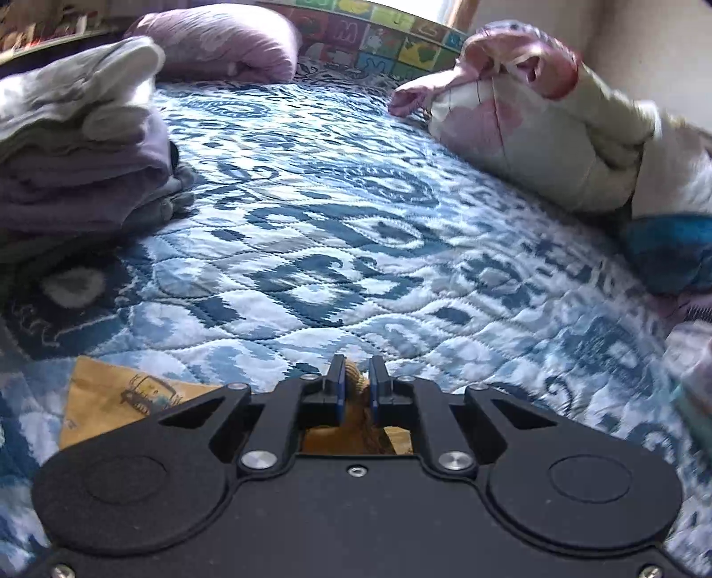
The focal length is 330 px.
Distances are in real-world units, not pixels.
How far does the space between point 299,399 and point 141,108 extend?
0.240 m

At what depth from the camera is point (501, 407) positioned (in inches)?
3.13

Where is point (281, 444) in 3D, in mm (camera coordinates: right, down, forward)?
(-16, 34, 64)

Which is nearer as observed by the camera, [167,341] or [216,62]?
[167,341]

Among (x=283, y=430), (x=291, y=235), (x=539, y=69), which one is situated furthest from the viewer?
(x=539, y=69)

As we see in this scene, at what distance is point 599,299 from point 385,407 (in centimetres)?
48.5

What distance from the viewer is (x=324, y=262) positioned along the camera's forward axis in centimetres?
29.4

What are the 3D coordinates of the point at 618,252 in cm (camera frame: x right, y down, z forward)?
(64.2, -8.6, 62.8)

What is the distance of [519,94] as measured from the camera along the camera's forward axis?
22.73 inches

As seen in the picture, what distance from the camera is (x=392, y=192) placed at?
449 millimetres

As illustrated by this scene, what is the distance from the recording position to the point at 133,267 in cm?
22.4

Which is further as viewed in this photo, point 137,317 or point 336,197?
point 336,197

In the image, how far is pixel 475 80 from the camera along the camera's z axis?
0.666m

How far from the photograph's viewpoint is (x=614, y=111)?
48.0 cm

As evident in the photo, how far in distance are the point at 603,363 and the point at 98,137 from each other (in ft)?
1.749

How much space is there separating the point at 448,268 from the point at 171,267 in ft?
0.880

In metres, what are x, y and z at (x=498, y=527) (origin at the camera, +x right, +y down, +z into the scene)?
(0.024, 0.042, 0.043)

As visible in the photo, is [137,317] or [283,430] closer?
[283,430]

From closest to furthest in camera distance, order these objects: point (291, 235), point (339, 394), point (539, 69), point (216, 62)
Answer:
point (339, 394) → point (291, 235) → point (539, 69) → point (216, 62)

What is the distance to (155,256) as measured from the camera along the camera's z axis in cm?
23.9

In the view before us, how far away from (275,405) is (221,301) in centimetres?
16.8

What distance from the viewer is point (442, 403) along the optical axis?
83 millimetres

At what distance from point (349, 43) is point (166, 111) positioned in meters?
1.042
